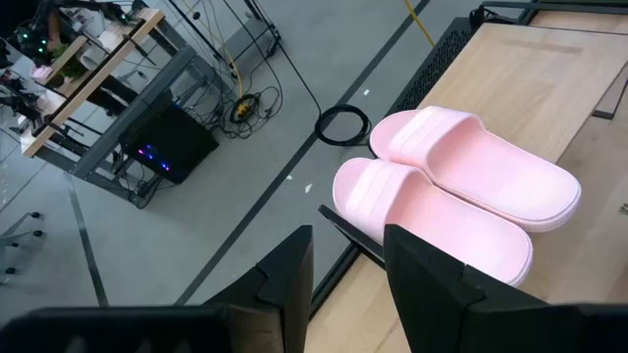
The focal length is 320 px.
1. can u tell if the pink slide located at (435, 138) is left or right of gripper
right
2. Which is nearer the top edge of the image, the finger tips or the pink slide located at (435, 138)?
the pink slide located at (435, 138)
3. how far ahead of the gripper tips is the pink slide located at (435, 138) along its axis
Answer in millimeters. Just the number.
266
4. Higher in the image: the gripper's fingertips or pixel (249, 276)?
the gripper's fingertips
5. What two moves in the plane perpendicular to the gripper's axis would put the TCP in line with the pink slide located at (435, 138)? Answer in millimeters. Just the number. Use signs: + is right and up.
126, -25
